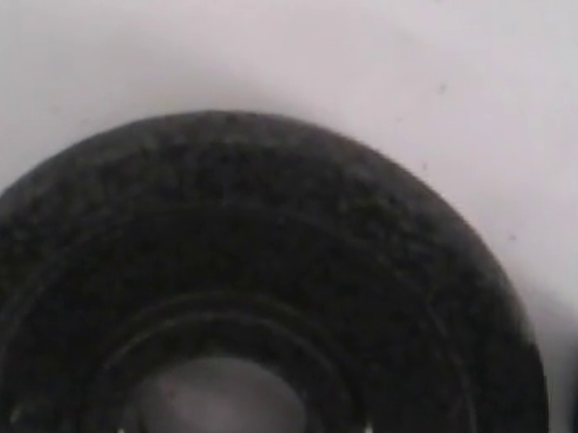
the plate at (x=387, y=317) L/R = right
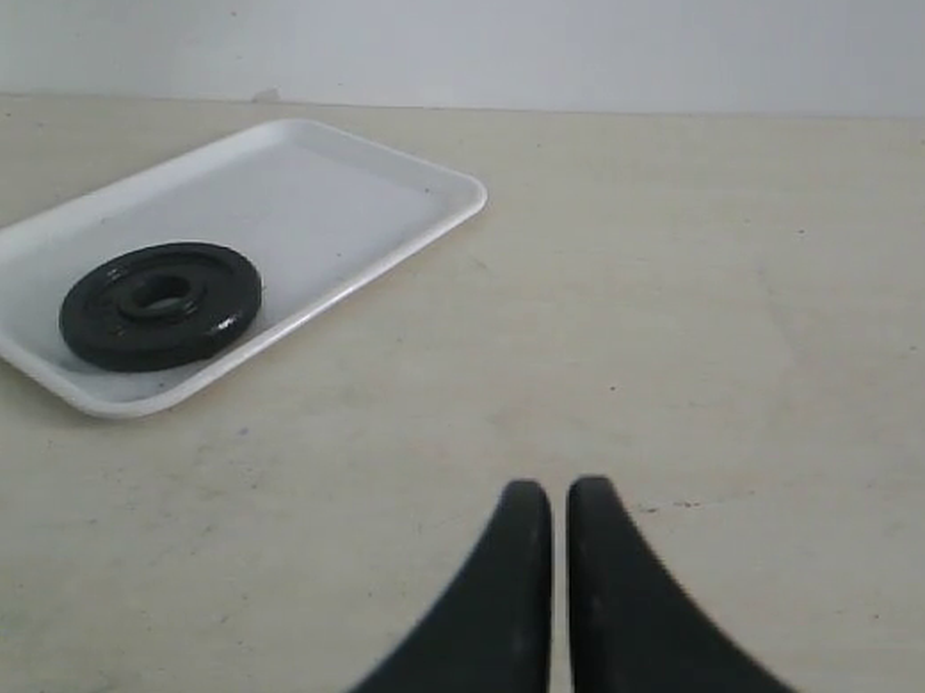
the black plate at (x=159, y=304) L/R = left
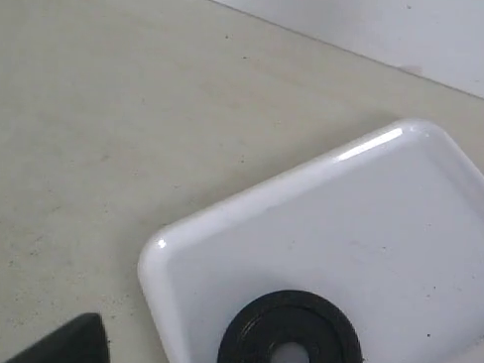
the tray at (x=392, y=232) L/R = right
